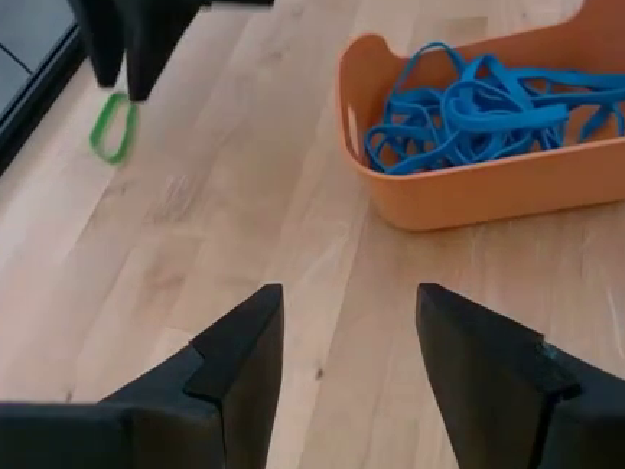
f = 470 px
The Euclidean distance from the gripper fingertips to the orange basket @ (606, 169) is 6 inches.
